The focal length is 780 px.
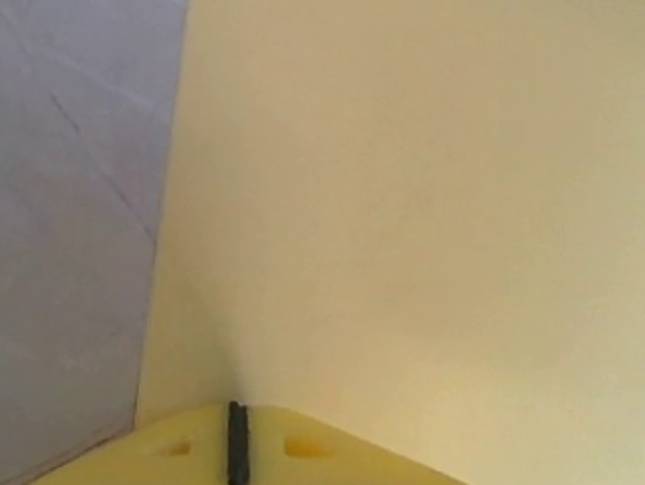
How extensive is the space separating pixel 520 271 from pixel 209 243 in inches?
1.69

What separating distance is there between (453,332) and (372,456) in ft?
0.094

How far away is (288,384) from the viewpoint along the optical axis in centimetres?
9.6

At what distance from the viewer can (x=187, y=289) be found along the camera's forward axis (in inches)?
3.33

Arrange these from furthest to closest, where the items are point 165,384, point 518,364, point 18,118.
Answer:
point 518,364 → point 165,384 → point 18,118

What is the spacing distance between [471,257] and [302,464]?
37 millimetres

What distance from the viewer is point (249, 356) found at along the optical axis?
9.1 centimetres

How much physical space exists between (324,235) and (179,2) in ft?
0.103

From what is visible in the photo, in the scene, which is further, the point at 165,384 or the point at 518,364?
the point at 518,364

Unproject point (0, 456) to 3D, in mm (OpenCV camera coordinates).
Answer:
(-33, 22, 79)

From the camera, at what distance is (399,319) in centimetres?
9.8

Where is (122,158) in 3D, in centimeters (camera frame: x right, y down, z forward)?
(-2.0, -0.8, 7.5)

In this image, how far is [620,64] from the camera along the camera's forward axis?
99 millimetres

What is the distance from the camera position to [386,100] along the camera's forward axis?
0.087 meters

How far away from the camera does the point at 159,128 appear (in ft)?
0.249

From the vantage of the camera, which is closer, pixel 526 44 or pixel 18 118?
pixel 18 118

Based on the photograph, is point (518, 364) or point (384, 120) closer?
point (384, 120)

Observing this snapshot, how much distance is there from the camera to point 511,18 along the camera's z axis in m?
0.091

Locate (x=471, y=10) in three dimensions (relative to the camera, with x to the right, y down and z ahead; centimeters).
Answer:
(1.7, -2.6, 8.8)

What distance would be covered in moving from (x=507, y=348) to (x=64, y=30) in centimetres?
7.1

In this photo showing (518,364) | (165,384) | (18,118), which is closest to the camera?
(18,118)

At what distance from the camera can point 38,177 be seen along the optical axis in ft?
0.230
